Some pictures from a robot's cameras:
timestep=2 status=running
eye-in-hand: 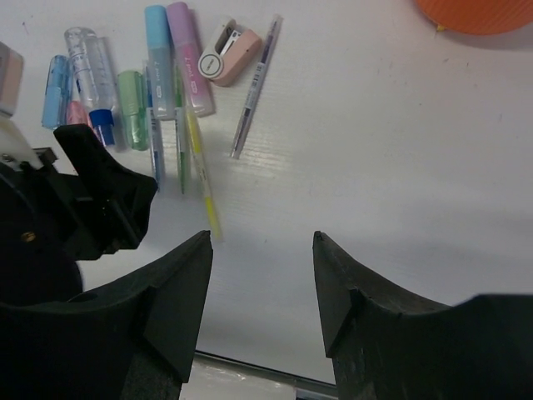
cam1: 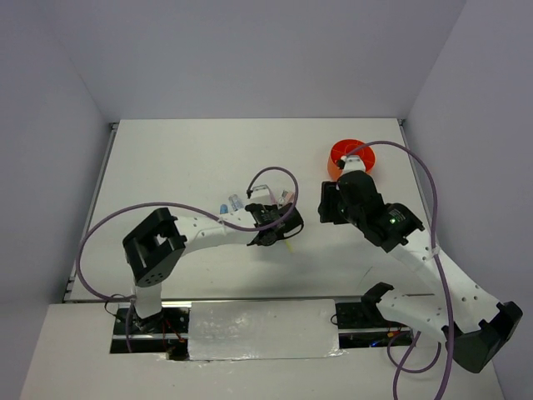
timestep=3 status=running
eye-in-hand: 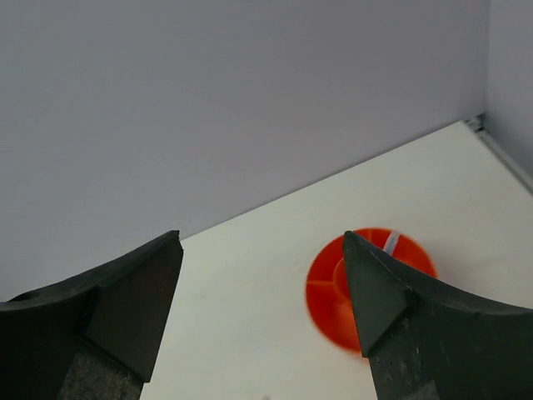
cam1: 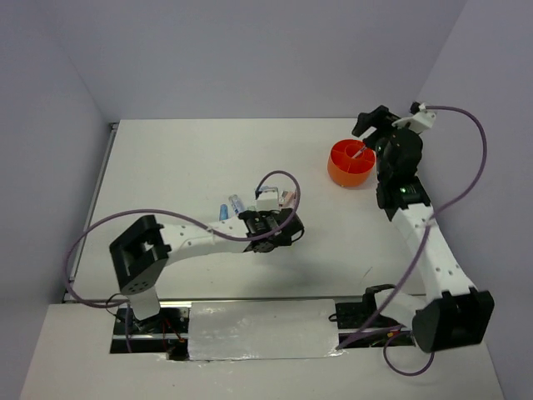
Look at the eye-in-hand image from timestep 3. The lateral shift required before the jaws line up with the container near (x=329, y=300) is 75 mm right.
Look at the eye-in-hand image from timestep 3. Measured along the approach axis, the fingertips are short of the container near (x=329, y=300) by 84 mm.
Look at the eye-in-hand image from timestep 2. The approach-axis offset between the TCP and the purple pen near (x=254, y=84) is 224 mm.
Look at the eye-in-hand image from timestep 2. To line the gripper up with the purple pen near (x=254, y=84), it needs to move 16 mm left.
